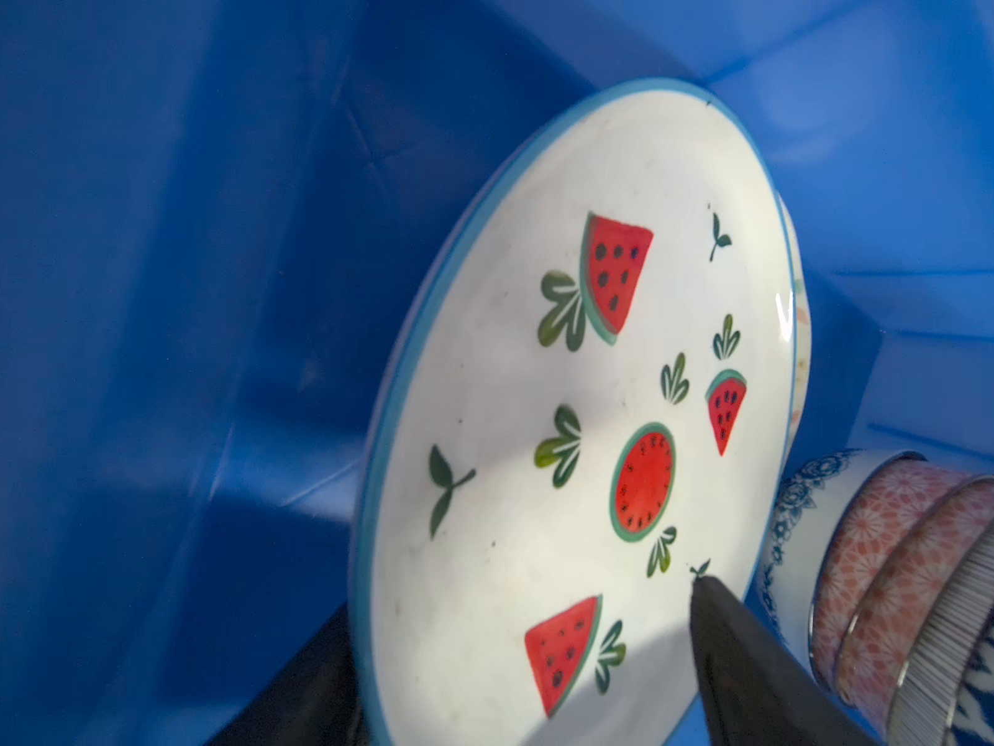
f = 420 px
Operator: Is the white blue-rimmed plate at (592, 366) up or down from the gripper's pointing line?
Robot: It's up.
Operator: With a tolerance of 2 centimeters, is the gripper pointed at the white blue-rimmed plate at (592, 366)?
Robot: nope
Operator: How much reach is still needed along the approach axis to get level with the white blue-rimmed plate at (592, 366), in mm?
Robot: 40 millimeters more.
